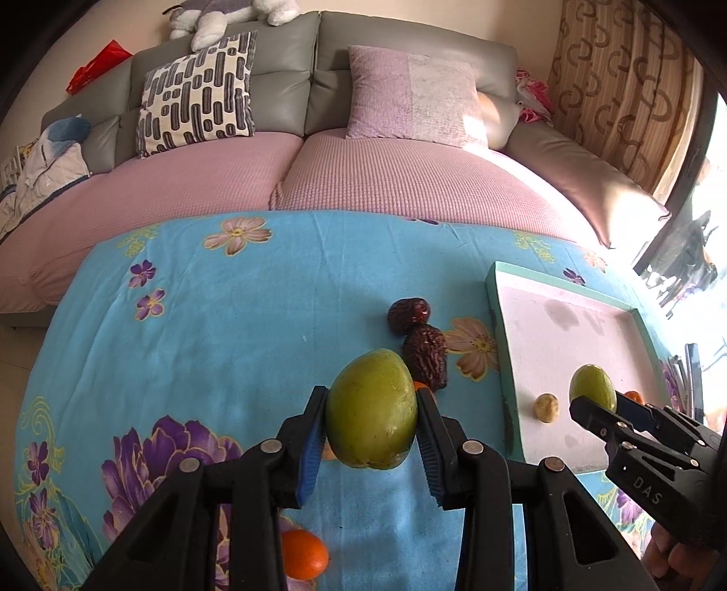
Prompt: Assuming they are the same real size, which would fill less of this camera's frame, the wrinkled dark date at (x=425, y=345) or the green fruit at (x=372, y=401)?
Response: the wrinkled dark date

Prompt: In a depth map where nearer surfaces are rendered brighter, which of the green fruit at (x=372, y=401) or the wrinkled dark date would appear brighter?
Response: the green fruit

